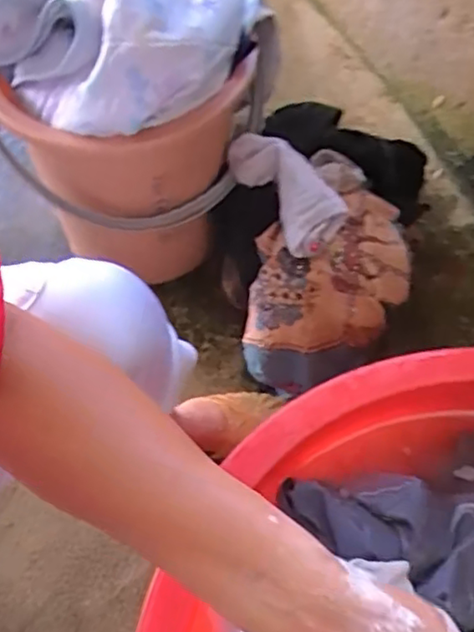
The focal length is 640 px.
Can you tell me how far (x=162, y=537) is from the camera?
0.984 ft

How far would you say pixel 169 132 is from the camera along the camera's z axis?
0.640 m

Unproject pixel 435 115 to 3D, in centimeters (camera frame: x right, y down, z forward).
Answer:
(28.6, -28.7, 97.0)

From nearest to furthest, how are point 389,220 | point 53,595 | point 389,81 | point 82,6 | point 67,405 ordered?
point 67,405 < point 82,6 < point 53,595 < point 389,220 < point 389,81

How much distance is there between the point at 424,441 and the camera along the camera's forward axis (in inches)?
26.23

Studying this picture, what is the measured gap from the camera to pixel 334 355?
0.753 meters

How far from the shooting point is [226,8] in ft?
2.006

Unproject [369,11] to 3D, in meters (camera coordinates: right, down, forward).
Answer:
(0.192, -0.442, 0.985)

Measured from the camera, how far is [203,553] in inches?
11.76

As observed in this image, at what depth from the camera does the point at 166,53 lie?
1.885ft

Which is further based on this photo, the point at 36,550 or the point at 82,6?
the point at 36,550

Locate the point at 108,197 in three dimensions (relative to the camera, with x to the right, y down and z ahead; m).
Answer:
(-0.144, -0.131, 0.719)

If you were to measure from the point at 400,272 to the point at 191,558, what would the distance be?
0.522 m

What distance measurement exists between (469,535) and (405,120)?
25.26 inches

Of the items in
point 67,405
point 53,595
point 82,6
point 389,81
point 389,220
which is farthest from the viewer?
point 389,81

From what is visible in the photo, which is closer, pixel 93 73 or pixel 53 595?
pixel 93 73

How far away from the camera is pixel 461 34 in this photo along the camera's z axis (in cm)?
87.7

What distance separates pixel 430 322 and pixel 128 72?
0.490 metres

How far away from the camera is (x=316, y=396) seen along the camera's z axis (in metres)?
0.624

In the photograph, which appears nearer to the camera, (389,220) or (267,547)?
(267,547)

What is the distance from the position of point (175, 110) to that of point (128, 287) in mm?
275

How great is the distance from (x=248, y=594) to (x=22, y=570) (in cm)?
47.8

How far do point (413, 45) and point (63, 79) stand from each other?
0.551 m
